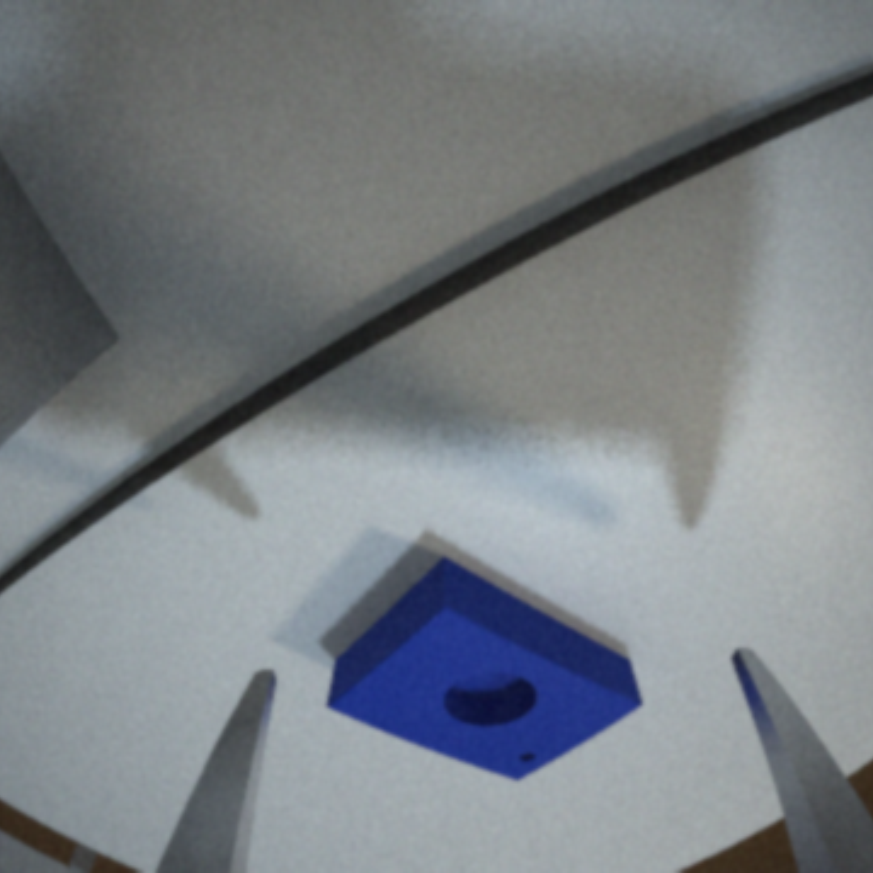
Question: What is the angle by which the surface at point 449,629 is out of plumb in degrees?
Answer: 89 degrees

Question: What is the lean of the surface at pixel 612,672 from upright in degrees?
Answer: 0 degrees

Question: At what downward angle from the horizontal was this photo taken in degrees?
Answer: 62 degrees

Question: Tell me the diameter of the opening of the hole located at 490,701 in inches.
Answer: 0.9 inches

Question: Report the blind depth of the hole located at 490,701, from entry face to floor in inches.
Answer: 0.4 inches

